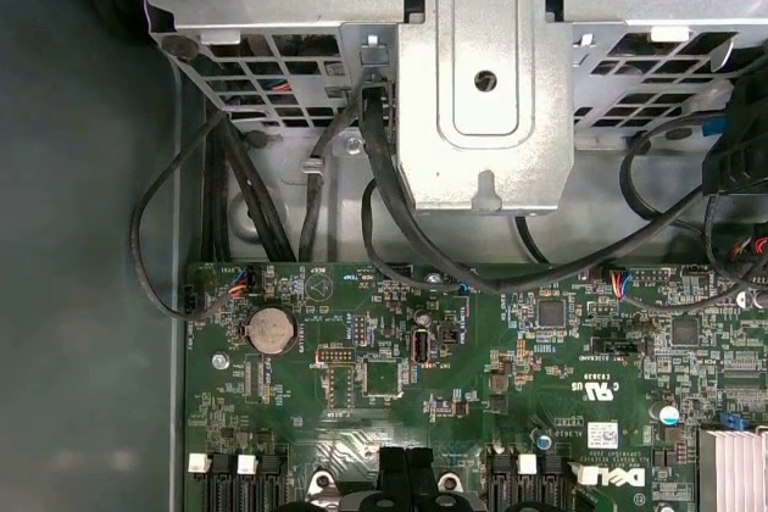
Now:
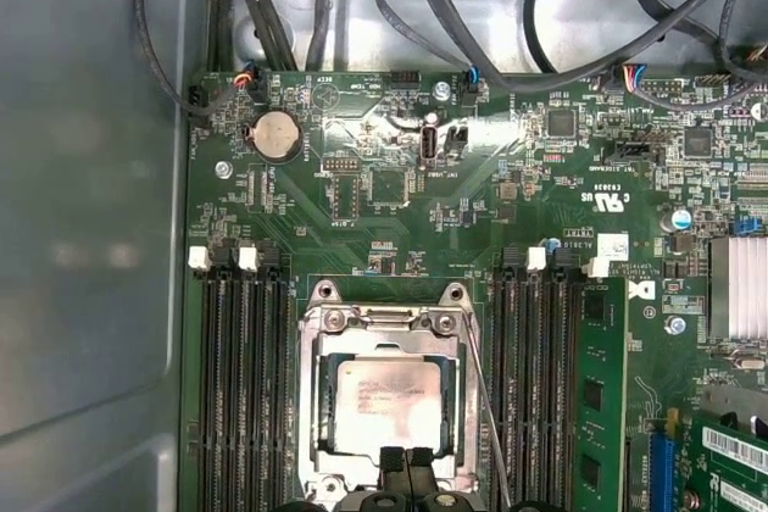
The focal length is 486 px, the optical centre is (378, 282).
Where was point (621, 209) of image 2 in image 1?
[610, 397]
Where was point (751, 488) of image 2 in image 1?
out of view
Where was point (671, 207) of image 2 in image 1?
[659, 395]
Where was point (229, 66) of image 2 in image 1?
[224, 246]
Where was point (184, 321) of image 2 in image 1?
[185, 510]
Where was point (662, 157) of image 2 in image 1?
[650, 346]
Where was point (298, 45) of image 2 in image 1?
[291, 220]
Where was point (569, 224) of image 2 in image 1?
[560, 414]
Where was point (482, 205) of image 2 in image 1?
[474, 396]
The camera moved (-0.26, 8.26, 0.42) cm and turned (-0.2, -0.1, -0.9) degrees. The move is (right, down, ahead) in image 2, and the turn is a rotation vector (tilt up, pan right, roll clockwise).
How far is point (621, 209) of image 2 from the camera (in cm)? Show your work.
In image 1: (610, 397)
Lens distortion: small
With the camera's turn undone = (610, 397) rotated by (0.2, 0.1, 0.9) degrees = (609, 399)
Shift in y = 399 - 209 = 190 px
Pixels from centre = 399 - 282 = 117 px
Depth = (focal length * move down - pixels from centre * move ahead) / shift = (486 * 8.26 - 117 * 0.42) / 190 = (4014.36 - 49.14) / 190 = 3965.22 / 190 = 20.9 cm
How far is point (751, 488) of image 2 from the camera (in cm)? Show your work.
In image 1: out of view, so can't triangulate
Estimated depth: about 15.2 cm
